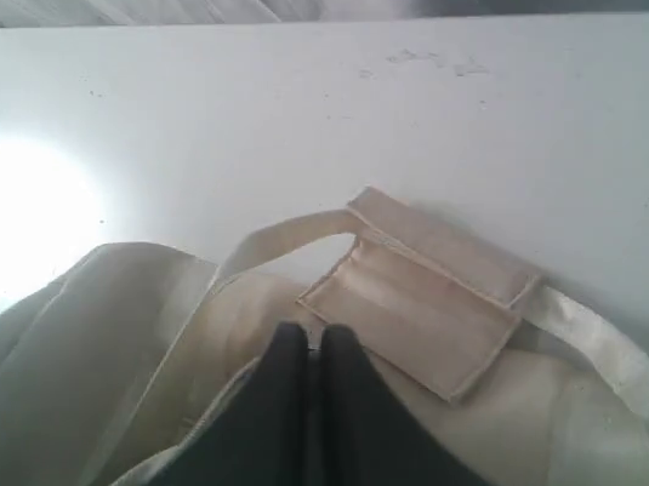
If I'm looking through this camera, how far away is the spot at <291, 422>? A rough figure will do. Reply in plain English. 8 centimeters, roughly.
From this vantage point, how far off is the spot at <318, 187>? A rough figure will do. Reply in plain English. About 39 centimeters from the camera.
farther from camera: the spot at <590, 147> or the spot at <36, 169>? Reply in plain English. the spot at <36, 169>
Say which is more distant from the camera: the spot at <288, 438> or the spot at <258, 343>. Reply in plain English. Looks like the spot at <258, 343>.
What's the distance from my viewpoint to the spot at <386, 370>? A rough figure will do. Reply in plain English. Around 28 centimeters.
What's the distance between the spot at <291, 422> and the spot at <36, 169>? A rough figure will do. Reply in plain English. ~60 centimeters
